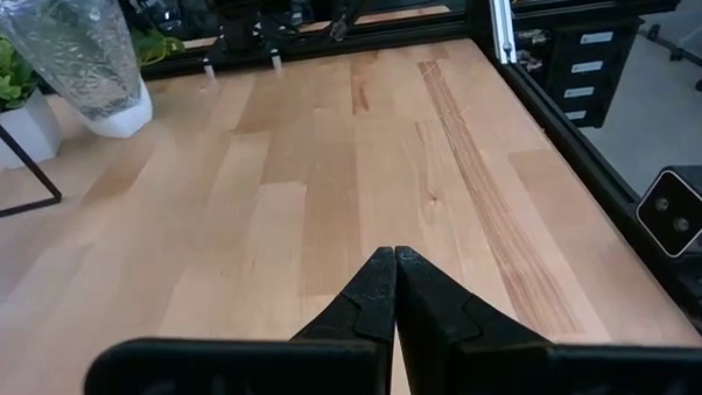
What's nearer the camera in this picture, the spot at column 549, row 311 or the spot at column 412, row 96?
spot at column 549, row 311
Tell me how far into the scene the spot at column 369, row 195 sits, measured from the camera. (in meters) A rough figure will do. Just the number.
0.33
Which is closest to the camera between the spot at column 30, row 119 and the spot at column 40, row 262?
spot at column 40, row 262
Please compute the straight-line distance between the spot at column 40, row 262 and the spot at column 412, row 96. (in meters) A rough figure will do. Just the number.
0.41
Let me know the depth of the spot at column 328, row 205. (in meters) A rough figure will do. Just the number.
0.33
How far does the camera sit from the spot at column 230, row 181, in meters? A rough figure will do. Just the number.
0.37
